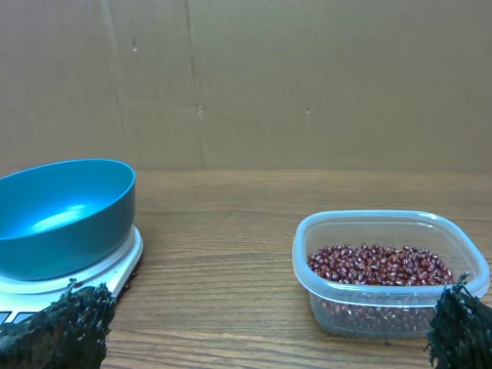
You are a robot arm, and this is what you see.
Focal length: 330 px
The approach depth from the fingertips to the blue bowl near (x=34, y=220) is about 0.261m.
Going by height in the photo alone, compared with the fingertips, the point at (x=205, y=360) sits lower.
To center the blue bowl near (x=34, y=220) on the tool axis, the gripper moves 0.287m left and 0.131m down.
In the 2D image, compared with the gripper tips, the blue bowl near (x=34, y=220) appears higher.
